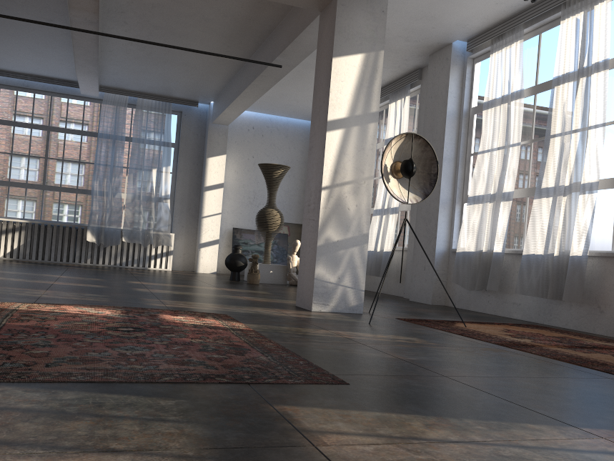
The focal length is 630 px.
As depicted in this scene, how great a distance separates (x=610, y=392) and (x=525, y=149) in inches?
218

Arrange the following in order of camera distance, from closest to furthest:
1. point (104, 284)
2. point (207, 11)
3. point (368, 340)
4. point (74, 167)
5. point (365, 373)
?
point (365, 373)
point (368, 340)
point (104, 284)
point (207, 11)
point (74, 167)

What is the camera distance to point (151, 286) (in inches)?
340

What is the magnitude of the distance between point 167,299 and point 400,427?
4.91 metres

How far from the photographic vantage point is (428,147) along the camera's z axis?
21.5 ft

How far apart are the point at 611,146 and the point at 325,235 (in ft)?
10.7

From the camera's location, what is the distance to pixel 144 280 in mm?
9834

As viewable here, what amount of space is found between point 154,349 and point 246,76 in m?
8.72

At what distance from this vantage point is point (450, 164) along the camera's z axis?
9.57 meters

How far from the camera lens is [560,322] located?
279 inches

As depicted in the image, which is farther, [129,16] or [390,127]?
[390,127]

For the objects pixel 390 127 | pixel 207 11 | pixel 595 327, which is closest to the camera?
pixel 595 327

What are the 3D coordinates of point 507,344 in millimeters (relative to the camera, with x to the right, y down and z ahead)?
(1591, 900, 4939)

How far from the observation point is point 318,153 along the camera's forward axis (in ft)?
22.7

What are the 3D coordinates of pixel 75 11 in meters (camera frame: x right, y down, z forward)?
(-3.00, -2.83, 8.40)

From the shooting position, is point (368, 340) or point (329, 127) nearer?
point (368, 340)

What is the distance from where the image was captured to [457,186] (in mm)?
9509

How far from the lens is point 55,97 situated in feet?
46.7

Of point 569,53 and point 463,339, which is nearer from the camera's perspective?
point 463,339

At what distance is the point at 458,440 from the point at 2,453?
4.43 feet

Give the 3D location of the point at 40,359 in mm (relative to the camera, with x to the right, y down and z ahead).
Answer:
(-1199, 580, 2870)

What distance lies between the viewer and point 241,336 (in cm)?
417

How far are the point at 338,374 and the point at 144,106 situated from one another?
499 inches
